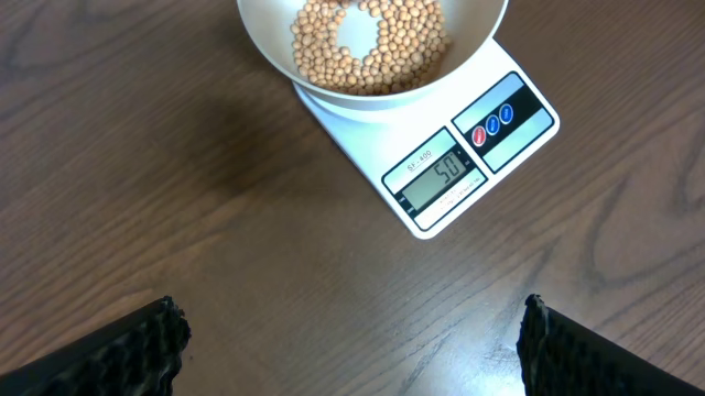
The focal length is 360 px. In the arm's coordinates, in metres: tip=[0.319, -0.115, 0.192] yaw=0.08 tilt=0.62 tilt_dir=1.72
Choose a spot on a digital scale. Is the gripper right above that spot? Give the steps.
Digital scale: at (434, 149)
Going straight down, the gripper lands at: (365, 278)
Offset right in the image ≈ 0.055 m
Offset up in the image ≈ 0.103 m
Image right, in the arm's axes = (cos(yaw), sin(yaw)) = (cos(0.08), sin(0.08)) = (0.997, 0.080)
Image up, in the arm's axes = (-sin(yaw), cos(yaw)) = (-0.080, 0.997)
Move = offset right × image right + offset up × image up = 0.055 × (0.997, 0.080) + 0.103 × (-0.080, 0.997) = (0.047, 0.107) m
Target = tip + move = (0.319, -0.115) + (0.047, 0.107) = (0.366, -0.008) m
Length of the move = √(0.047² + 0.107²) = 0.117 m
Lined up (within 0.02 m)? 0.117 ≥ 0.02, so no
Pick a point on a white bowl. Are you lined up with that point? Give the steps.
White bowl: at (268, 29)
Going straight down, the gripper lands at: (365, 278)
Offset right in the image ≈ -0.065 m
Offset up in the image ≈ 0.172 m
Image right, in the arm's axes = (cos(yaw), sin(yaw)) = (cos(0.08), sin(0.08)) = (0.997, 0.080)
Image up, in the arm's axes = (-sin(yaw), cos(yaw)) = (-0.080, 0.997)
Move = offset right × image right + offset up × image up = -0.065 × (0.997, 0.080) + 0.172 × (-0.080, 0.997) = (-0.079, 0.166) m
Target = tip + move = (0.319, -0.115) + (-0.079, 0.166) = (0.240, 0.051) m
Length of the move = √((-0.079)² + 0.166²) = 0.184 m
Lined up (within 0.02 m)? 0.184 ≥ 0.02, so no
